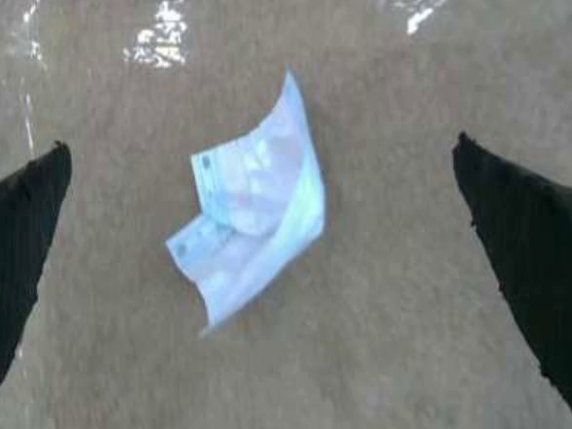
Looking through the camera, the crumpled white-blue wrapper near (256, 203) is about 32.1 cm away.
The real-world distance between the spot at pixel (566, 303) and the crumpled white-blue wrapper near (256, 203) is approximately 23.9 cm.
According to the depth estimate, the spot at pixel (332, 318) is 33.0 cm from the camera.
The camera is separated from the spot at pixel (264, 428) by 31.9 cm.
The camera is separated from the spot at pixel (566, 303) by 9.4 cm.
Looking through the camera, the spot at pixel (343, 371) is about 32.6 cm away.
